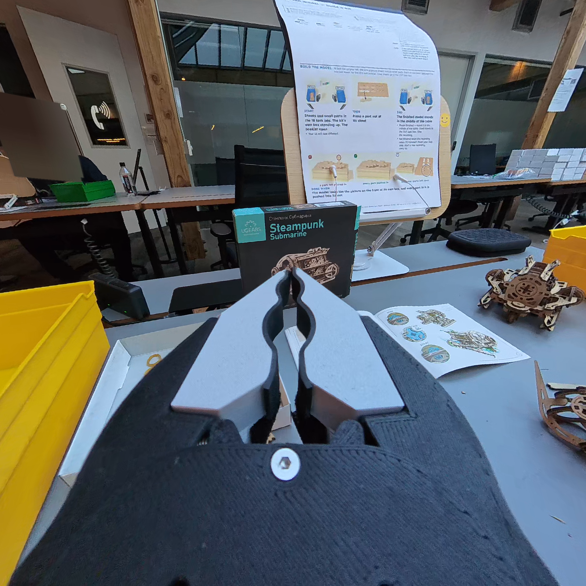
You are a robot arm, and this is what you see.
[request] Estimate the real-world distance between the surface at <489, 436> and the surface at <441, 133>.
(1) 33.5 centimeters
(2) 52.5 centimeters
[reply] (2) 52.5 centimeters
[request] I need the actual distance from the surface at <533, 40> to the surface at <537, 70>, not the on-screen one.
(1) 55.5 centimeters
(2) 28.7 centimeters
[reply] (1) 55.5 centimeters
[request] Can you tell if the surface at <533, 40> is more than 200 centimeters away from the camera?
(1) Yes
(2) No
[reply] (1) Yes
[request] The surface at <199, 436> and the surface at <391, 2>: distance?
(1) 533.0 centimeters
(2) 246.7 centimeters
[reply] (1) 533.0 centimeters
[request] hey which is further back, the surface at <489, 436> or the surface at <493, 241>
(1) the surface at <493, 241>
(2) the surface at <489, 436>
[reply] (1) the surface at <493, 241>
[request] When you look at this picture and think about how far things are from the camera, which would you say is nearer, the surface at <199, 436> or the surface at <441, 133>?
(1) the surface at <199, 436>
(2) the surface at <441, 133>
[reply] (1) the surface at <199, 436>
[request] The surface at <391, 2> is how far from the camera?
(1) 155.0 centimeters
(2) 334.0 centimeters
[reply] (2) 334.0 centimeters
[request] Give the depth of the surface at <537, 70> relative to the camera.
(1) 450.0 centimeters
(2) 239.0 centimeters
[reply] (1) 450.0 centimeters
